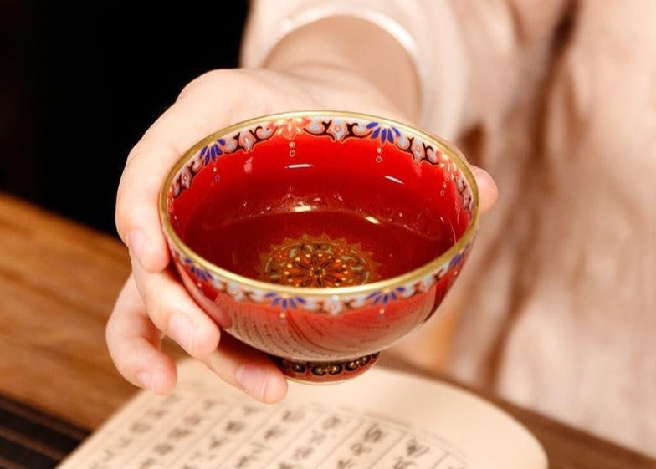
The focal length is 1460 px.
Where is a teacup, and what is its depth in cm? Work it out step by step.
Location: (320, 234)
Opposite edges: (167, 237), (474, 234)
Apparent size = sqrt((474 - 167)^2 + (237 - 234)^2) = 307 px
True size: about 8.8 cm
Depth = focal length * true size / apparent size = 1460 * 8.8 / 307 = 41.9 cm
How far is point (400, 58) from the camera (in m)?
0.60
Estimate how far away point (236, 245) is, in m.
0.41
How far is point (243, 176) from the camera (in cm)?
43.6
